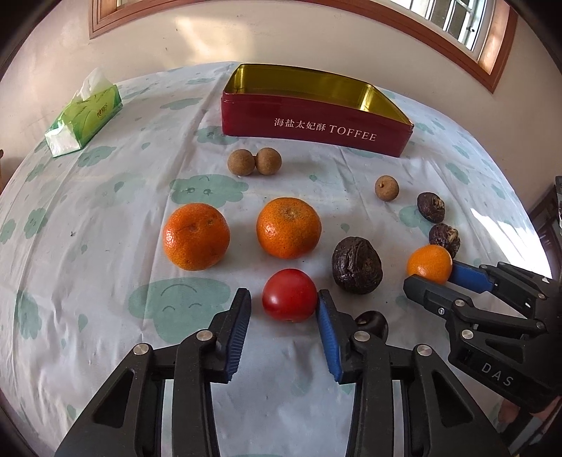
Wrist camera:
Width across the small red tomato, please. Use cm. 3.0
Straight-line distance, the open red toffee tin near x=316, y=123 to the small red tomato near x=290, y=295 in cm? 18.7
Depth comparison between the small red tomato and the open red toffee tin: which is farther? open red toffee tin
